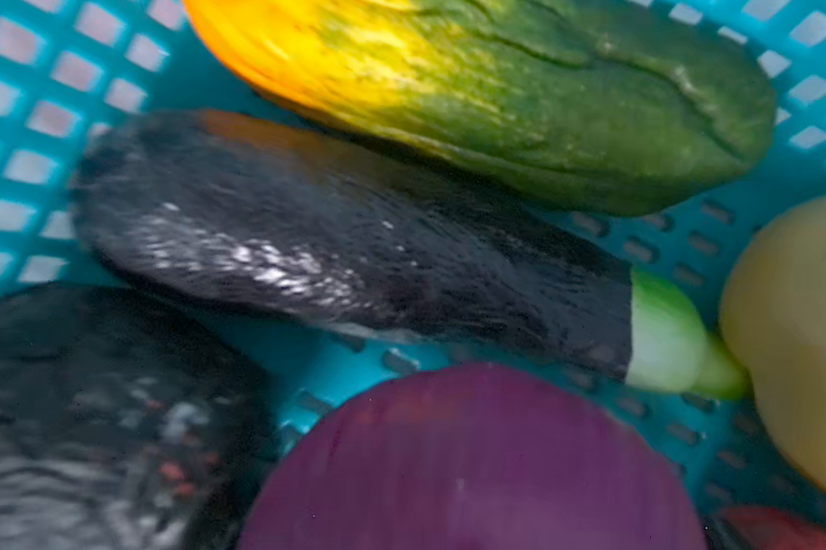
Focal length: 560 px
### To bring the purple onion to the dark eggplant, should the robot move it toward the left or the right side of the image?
left

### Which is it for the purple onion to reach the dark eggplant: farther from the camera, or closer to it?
farther

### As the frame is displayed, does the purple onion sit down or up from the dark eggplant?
down

